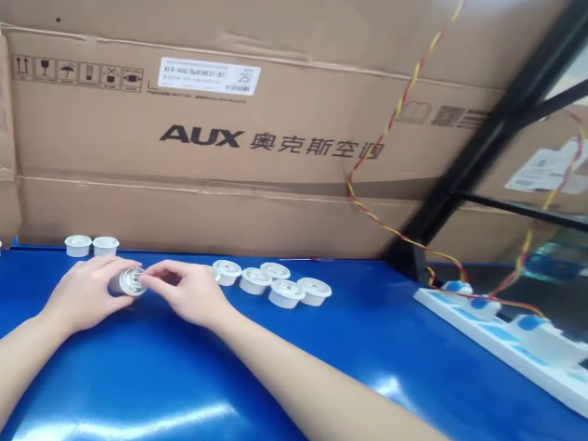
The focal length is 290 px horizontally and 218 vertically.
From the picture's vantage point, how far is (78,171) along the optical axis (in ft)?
1.280

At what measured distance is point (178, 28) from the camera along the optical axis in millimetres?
348

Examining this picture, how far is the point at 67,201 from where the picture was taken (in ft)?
1.334

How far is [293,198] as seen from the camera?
1.999 feet

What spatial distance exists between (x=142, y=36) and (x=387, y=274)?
76.9 centimetres

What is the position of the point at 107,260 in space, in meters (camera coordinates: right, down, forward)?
(-0.218, 0.073, 0.325)

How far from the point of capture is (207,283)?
0.360 m

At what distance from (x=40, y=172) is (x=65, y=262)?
22.3cm

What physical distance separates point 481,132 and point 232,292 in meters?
0.567

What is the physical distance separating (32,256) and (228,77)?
51.1cm

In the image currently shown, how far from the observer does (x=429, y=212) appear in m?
0.796

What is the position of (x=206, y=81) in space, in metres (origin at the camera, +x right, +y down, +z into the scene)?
(-0.109, -0.263, 0.406)

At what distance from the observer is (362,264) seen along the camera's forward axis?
31.56 inches

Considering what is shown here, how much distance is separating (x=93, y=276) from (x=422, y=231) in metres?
0.700

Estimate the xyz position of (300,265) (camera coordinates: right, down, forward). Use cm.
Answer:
(0.8, 12.7, 71.7)

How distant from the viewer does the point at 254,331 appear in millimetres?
349

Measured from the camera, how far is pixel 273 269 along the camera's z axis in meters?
0.565
